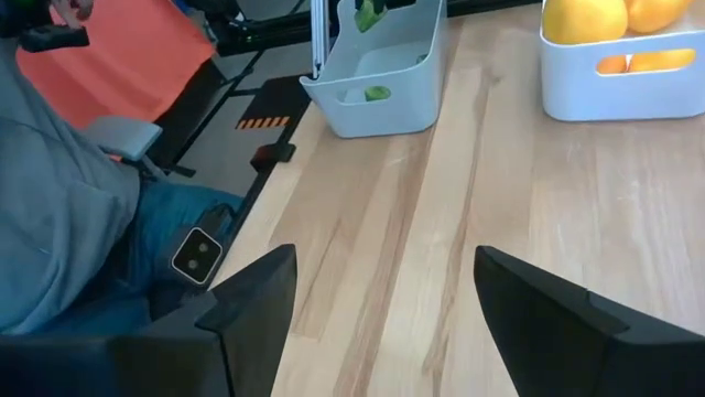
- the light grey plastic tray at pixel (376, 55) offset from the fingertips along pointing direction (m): 0.441
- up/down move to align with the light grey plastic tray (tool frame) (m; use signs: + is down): -0.070
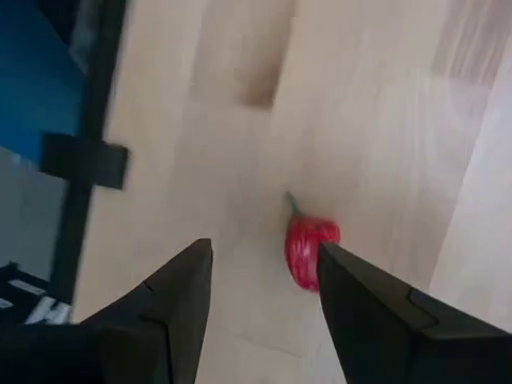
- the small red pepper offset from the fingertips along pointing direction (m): 0.042
